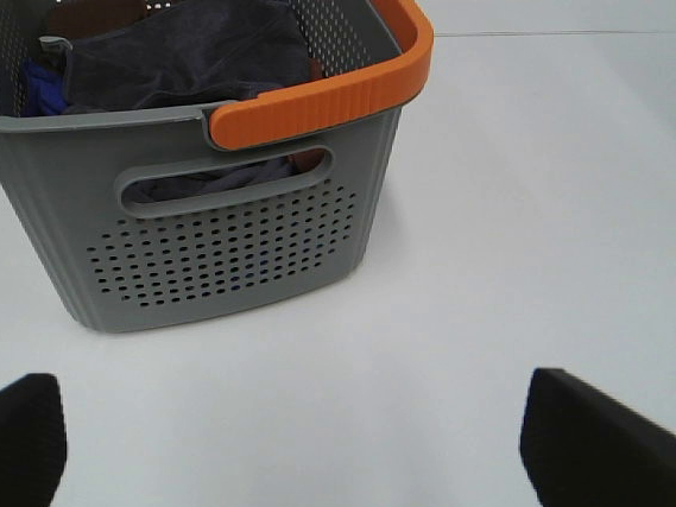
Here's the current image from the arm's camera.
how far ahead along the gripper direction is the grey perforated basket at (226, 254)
Close to 24.6 centimetres.
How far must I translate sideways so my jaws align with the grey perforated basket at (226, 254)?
From here, 3.9 centimetres left.
